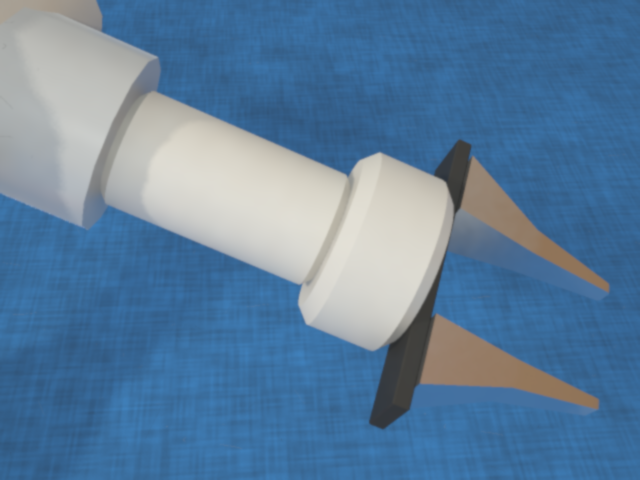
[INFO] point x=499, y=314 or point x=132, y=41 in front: point x=499, y=314
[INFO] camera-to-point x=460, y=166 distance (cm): 29.7
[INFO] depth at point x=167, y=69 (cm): 97.4
